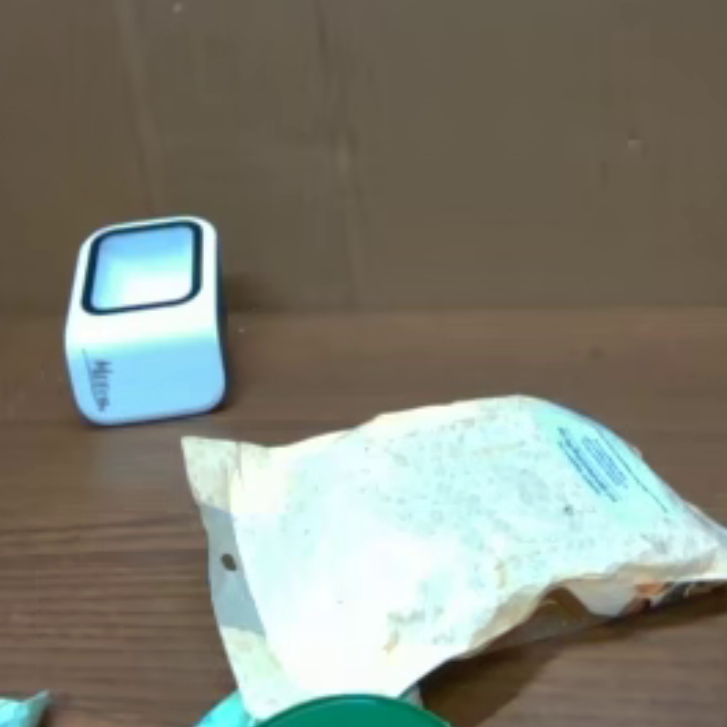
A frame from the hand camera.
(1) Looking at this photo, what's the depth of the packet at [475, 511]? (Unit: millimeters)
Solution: 349 millimeters
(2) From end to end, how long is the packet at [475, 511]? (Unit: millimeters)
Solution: 193 millimeters
